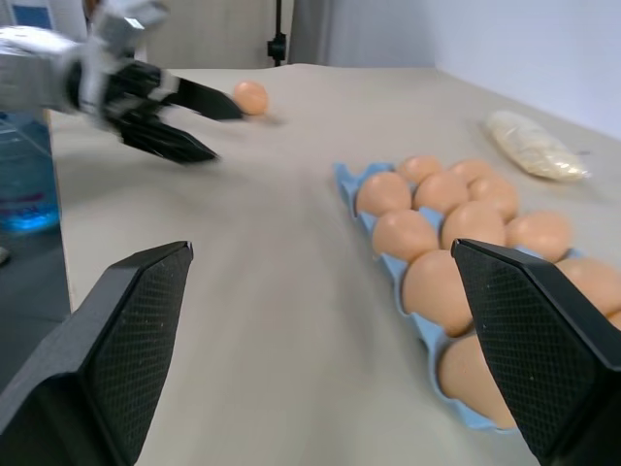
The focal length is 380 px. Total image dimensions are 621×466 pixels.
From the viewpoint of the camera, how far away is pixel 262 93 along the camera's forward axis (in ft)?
1.613

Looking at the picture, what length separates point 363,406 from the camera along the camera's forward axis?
0.637 feet

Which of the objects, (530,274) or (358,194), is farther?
(358,194)

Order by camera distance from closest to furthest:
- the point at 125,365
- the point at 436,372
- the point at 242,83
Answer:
1. the point at 125,365
2. the point at 436,372
3. the point at 242,83

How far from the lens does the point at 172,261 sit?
0.294ft

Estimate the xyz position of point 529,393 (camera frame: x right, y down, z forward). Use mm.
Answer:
(42, 30, 70)

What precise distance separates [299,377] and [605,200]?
419 millimetres

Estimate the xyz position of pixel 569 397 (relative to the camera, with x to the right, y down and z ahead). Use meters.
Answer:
(0.042, 0.027, 0.060)

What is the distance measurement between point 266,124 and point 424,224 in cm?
31.2

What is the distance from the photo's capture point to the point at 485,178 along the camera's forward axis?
33.1cm

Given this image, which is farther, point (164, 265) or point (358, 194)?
point (358, 194)

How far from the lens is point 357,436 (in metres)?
0.181

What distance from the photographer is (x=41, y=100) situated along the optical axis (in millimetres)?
310

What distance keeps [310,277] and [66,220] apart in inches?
7.63

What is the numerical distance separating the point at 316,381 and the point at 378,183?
15.3 cm

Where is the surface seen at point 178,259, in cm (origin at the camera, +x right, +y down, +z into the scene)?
(-3.1, 0.7, 9.5)

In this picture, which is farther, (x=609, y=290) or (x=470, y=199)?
(x=470, y=199)

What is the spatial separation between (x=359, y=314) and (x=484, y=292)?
0.543 feet

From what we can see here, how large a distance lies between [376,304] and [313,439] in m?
0.103

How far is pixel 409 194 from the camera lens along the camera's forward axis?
0.301 m

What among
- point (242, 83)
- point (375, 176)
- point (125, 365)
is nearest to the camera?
point (125, 365)

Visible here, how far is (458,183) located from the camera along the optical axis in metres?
0.306

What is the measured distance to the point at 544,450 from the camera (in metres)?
0.066
